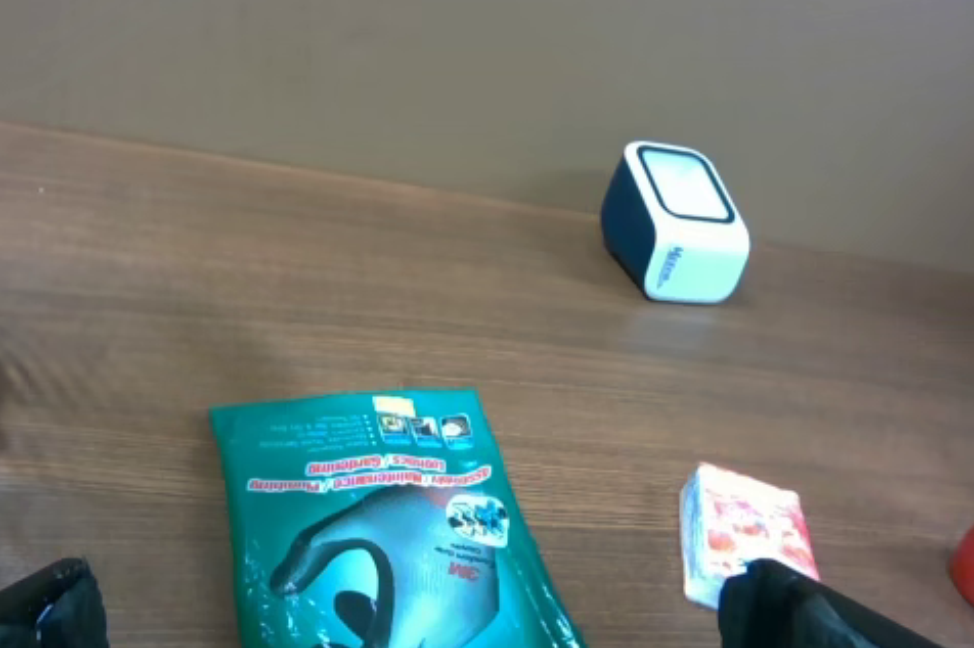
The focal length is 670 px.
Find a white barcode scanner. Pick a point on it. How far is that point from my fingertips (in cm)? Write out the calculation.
Where the fingertips would meet: pixel (419, 595), depth: about 9.5 cm
White barcode scanner: pixel (674, 225), depth: about 50.6 cm
Ahead = object depth - fingertip depth = 50.6 - 9.5 = 41.1 cm
Right of the fingertips: about 19.1 cm
Down from the fingertips: about -13.6 cm
Total distance = sqrt(ahead^2 + right^2 + down^2) = sqrt(41.1^2 + 19.1^2 + (-13.6)^2) = 47.3 cm
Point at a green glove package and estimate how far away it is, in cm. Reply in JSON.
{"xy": [406, 626], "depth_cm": 24.4}
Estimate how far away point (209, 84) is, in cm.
54.6
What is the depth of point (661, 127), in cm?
60.4
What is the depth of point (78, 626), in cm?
9.0
